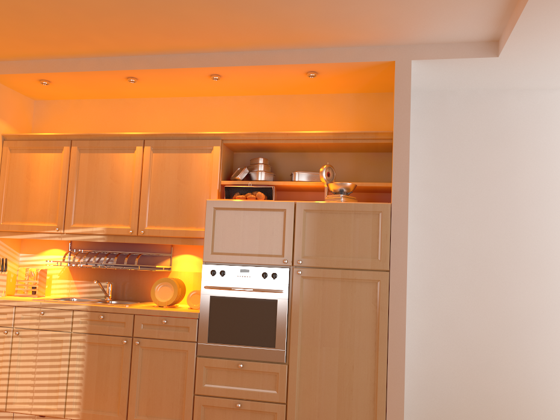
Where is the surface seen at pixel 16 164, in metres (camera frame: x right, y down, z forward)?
(-2.06, -0.35, 4.14)

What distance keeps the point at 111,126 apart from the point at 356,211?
2249 mm

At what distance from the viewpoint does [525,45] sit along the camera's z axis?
10.1 ft

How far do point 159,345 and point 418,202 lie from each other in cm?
205

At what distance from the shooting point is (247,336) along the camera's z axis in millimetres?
3365

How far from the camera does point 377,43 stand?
338cm

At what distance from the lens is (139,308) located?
11.7ft

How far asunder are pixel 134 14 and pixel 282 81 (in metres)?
1.14

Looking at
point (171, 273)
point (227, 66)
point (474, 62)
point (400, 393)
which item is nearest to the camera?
point (400, 393)

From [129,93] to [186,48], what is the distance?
91 cm

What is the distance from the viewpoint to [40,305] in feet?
12.0

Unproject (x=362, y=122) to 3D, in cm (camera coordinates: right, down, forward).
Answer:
(62, -65, 399)

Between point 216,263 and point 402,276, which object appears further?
point 216,263

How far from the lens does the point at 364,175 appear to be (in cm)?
394

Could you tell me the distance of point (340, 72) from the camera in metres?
3.63

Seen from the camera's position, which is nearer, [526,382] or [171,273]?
[526,382]

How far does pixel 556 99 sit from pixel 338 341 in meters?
2.27

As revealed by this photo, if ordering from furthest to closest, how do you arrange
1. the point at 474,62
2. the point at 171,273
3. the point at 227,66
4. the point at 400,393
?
the point at 171,273 → the point at 227,66 → the point at 474,62 → the point at 400,393

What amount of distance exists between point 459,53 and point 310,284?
1.70m

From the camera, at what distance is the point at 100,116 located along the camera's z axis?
4.41m

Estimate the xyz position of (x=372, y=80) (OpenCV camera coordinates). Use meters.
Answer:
(0.64, -0.90, 3.75)

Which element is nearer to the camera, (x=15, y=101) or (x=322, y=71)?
(x=322, y=71)

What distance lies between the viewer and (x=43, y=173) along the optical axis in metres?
4.09
